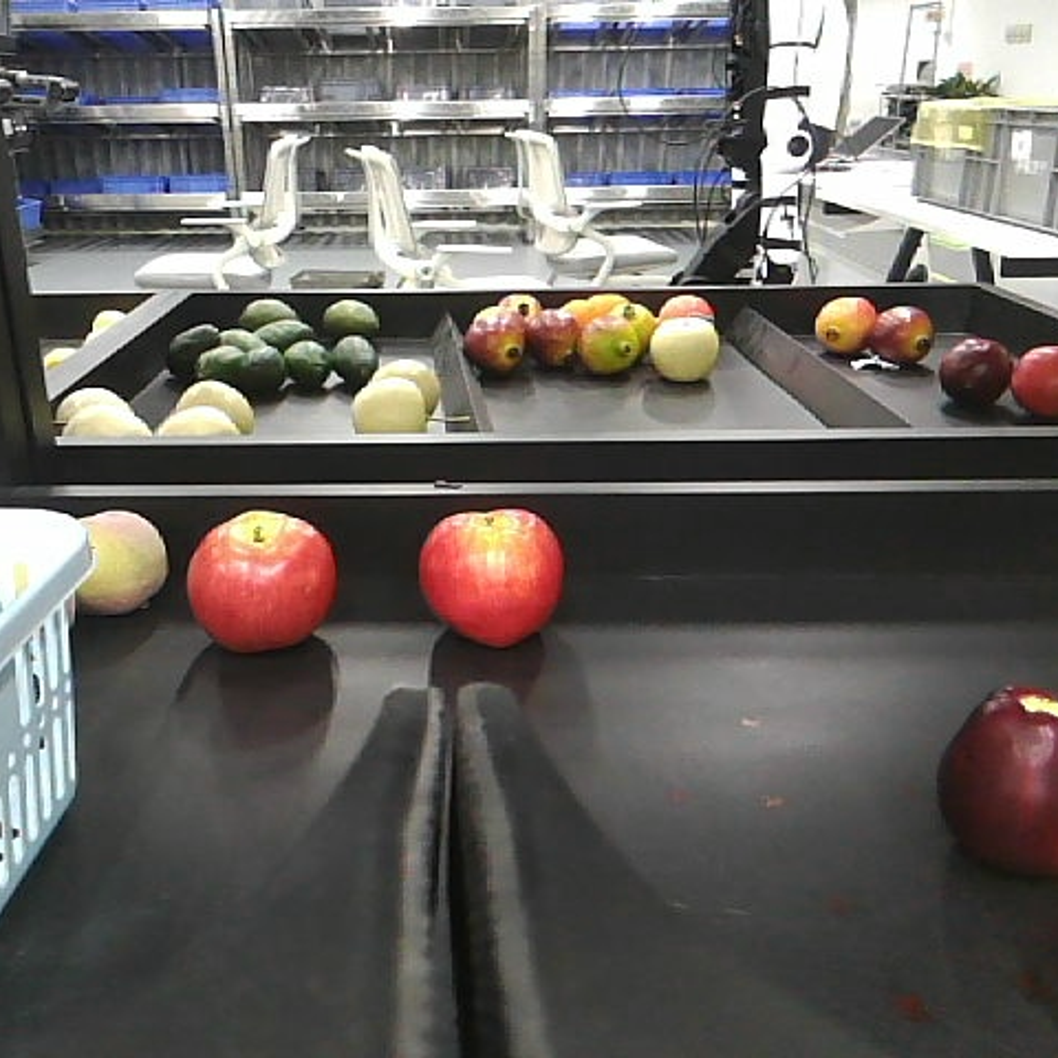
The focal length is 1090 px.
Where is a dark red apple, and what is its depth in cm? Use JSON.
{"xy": [1028, 776], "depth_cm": 49.0}
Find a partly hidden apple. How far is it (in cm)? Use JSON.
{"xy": [1052, 380], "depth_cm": 113.5}
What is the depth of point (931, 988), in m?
0.455
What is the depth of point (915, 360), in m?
1.392
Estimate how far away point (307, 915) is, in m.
0.073
